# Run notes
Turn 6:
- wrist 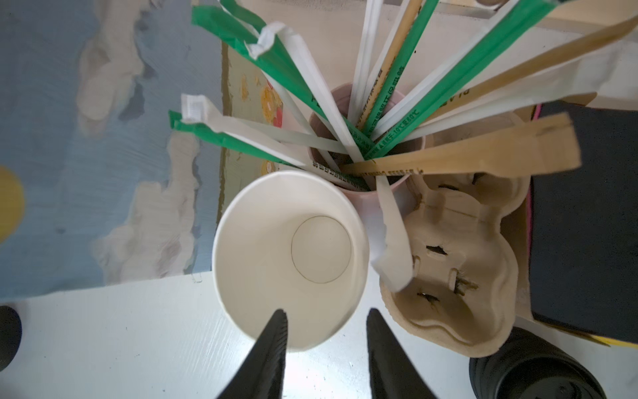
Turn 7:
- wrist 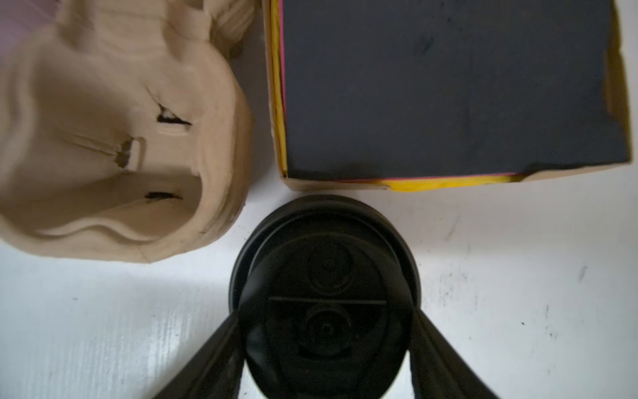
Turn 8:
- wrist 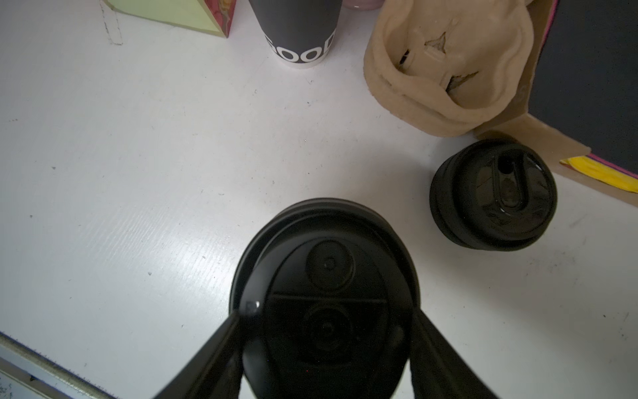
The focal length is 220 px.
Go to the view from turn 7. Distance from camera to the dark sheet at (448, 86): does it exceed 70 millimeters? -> Yes
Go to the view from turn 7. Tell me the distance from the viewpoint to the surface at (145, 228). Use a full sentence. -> The depth of the surface at (145, 228) is 100 millimeters.
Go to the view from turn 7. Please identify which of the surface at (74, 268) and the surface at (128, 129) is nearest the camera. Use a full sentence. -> Looking at the surface at (74, 268) and the surface at (128, 129), what sits nearer the lens is the surface at (128, 129).
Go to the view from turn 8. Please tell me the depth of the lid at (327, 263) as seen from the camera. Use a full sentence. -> The lid at (327, 263) sits 93 millimeters from the camera.
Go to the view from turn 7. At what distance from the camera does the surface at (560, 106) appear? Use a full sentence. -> In camera coordinates, the surface at (560, 106) has a depth of 138 millimeters.
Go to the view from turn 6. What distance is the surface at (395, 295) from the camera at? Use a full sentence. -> From the lens, the surface at (395, 295) is about 202 millimeters away.
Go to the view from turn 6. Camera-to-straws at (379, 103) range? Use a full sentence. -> Seen from the camera, the straws at (379, 103) lie at a depth of 173 millimeters.
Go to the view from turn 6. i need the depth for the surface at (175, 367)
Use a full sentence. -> The camera sees the surface at (175, 367) at a depth of 272 millimeters.
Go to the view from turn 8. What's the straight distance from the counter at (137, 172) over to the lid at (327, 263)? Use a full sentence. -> A straight line from the counter at (137, 172) to the lid at (327, 263) would be 207 millimeters long.
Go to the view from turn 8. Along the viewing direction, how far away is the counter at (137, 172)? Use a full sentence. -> The counter at (137, 172) has a depth from the camera of 203 millimeters.
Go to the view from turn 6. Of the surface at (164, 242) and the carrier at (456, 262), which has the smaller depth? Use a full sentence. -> Depth-wise, of the surface at (164, 242) and the carrier at (456, 262), the nearer is the surface at (164, 242).
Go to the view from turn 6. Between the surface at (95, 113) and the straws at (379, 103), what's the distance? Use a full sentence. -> distance from the surface at (95, 113) to the straws at (379, 103) is roughly 161 millimeters
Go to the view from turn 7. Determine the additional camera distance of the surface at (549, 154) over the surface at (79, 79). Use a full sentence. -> Depth-wise, the surface at (549, 154) exceeds the surface at (79, 79) by 25 millimeters.
